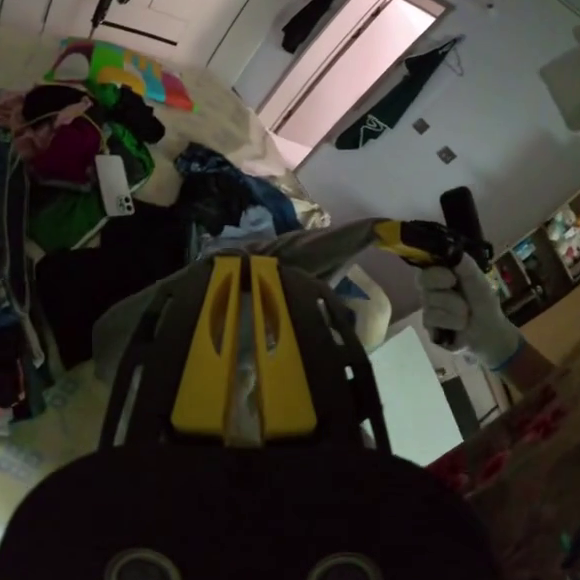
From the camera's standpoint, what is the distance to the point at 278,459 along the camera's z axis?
5.3 centimetres

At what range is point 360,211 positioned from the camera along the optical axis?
214.4 cm

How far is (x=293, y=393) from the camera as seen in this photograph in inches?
2.84

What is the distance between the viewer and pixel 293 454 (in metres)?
0.06

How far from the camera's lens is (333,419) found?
67mm

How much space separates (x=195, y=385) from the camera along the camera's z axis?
0.07 metres

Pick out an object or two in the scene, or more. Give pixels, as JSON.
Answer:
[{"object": "gray short sleeve", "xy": [311, 245]}]

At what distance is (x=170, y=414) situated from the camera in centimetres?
6.3
